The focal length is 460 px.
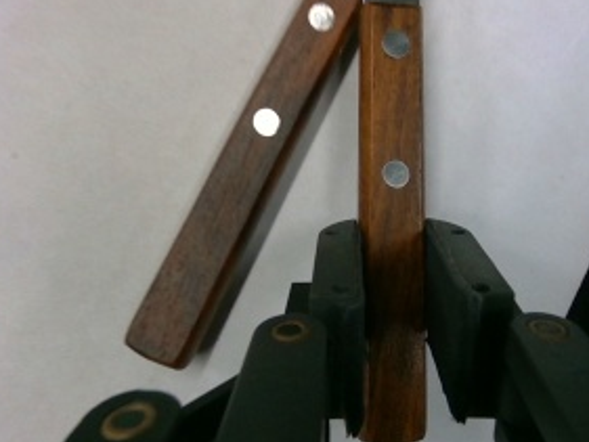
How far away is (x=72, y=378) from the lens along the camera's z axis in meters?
0.12

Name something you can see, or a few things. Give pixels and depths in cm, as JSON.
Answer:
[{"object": "knife", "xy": [390, 172], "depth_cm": 9.0}]

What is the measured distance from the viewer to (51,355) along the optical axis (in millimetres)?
124

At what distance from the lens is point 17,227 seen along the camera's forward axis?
0.12 m

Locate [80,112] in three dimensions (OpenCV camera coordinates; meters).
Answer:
(-0.053, -0.027, 0.122)

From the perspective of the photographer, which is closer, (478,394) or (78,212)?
(478,394)

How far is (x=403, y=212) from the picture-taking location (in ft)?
0.29

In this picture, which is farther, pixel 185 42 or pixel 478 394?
pixel 185 42

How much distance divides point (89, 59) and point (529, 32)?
0.362 feet

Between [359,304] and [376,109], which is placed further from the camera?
[376,109]

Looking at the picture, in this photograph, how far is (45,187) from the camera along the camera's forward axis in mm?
124

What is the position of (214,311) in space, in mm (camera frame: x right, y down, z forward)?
(-19, 22, 111)

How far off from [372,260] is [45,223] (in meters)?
0.09

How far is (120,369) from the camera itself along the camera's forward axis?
12.2 cm

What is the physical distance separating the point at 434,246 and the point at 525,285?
1.56 inches

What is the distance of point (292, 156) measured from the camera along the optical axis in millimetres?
114

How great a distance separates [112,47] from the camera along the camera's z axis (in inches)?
4.76

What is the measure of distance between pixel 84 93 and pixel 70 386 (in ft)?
0.24
